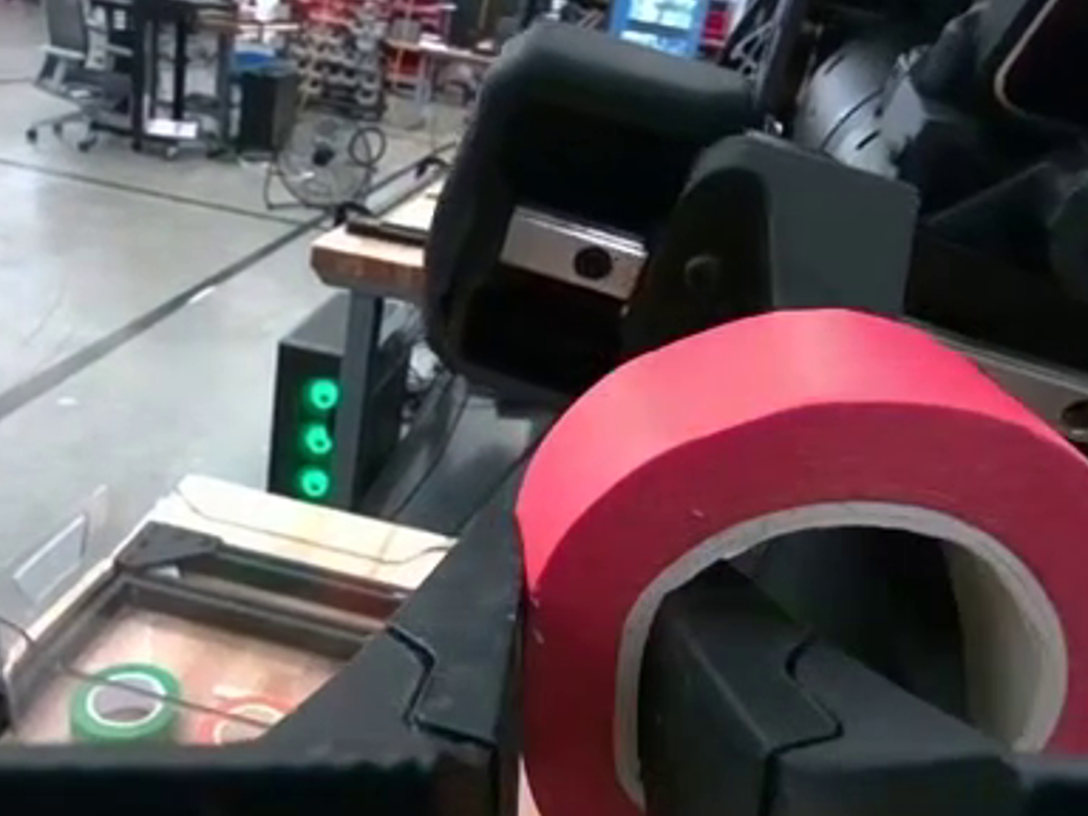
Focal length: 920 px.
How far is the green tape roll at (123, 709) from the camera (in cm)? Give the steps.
Physical span ≈ 5.6 cm
Edges: (72, 702), (171, 702)
Span in the image = 171 − 72 = 99 px
Distance from the camera = focal length × physical span ÷ span in the image = 920 × 5.6 ÷ 99 = 52.0 cm
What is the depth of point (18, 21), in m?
5.772
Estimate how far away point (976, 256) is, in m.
0.144
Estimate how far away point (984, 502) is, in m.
0.081
